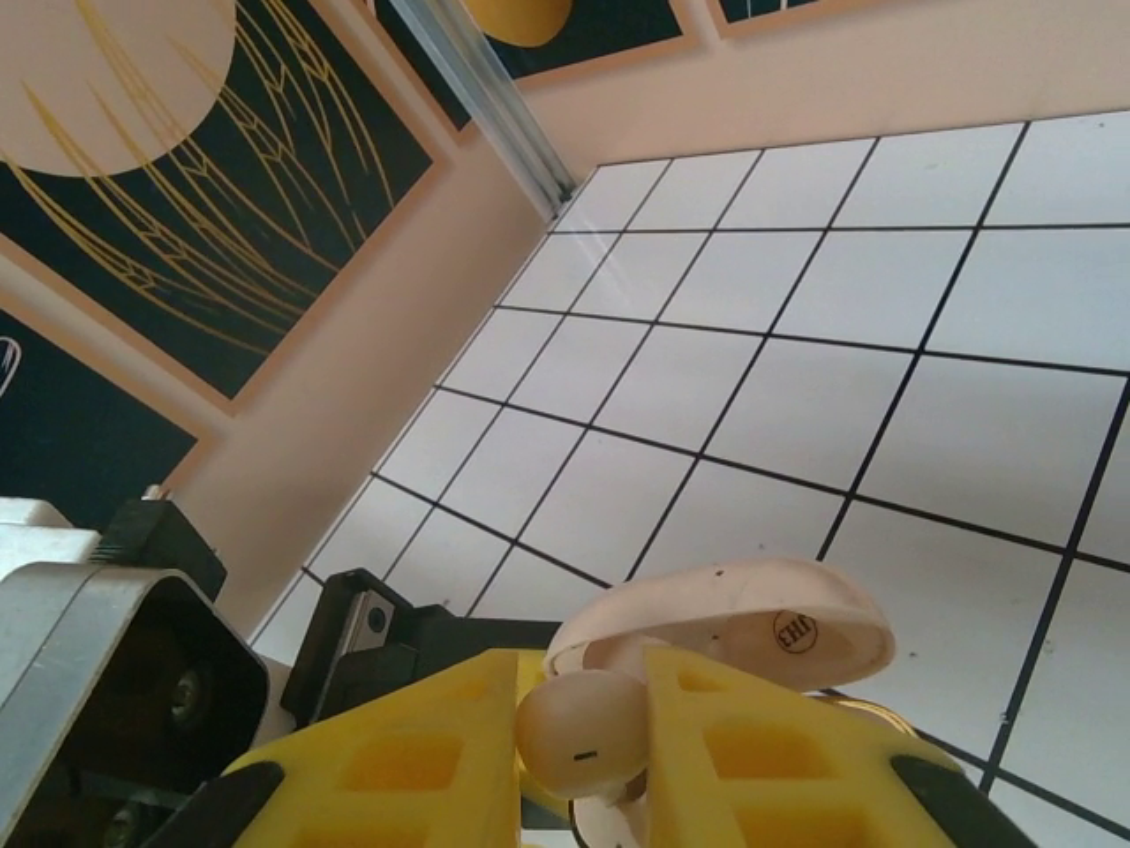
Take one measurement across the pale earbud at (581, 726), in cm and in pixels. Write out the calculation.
Actual size ~ 1.5 cm
Endpoints: (581, 672), (581, 797)
Size in the image = 797 - 672 = 125 px
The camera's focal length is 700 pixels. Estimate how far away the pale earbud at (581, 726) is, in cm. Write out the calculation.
Distance = focal length * actual size / size in the image = 700 * 1.5 / 125 = 8.4 cm
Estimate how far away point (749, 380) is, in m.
0.458
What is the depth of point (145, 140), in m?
0.537
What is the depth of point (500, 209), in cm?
76.7
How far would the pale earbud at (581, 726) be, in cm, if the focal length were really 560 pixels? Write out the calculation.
Distance = focal length * actual size / size in the image = 560 * 1.5 / 125 = 6.7 cm
